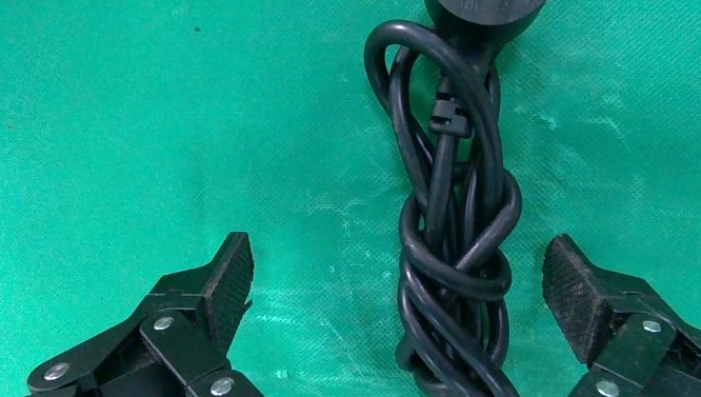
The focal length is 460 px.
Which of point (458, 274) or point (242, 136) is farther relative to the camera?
point (242, 136)

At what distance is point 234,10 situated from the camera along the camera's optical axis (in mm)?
163

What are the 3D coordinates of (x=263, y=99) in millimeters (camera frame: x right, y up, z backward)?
(-30, 35, -165)

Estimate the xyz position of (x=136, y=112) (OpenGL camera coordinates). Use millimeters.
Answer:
(-80, 32, -176)

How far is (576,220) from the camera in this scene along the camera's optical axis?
15.0 cm

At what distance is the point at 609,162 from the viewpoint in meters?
0.146

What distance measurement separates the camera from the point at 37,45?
7.09 inches

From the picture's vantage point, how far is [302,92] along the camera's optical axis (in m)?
0.162

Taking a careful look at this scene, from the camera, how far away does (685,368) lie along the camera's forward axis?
0.096m

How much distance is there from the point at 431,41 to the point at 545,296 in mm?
90

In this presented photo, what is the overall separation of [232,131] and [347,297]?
0.242ft

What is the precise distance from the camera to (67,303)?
19.5 cm

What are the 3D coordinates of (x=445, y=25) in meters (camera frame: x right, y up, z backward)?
(0.026, 0.047, -0.126)

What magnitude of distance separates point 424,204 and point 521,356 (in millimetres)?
72

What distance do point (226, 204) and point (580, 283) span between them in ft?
0.404

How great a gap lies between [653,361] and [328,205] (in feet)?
0.354

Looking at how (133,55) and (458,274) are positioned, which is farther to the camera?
(133,55)

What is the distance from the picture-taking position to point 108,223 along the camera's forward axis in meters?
0.185

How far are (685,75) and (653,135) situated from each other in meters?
0.020

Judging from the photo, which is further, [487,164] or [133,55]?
[133,55]

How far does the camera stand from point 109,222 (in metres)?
0.185
